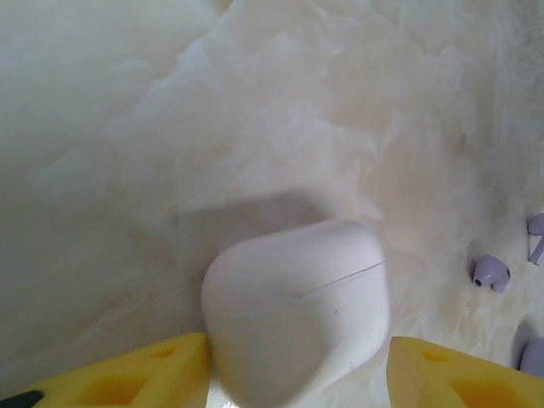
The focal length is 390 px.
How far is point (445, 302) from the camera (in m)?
0.18
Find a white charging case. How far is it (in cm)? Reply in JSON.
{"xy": [296, 308], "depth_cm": 9.6}
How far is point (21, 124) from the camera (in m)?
0.08
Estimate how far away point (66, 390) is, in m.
0.06
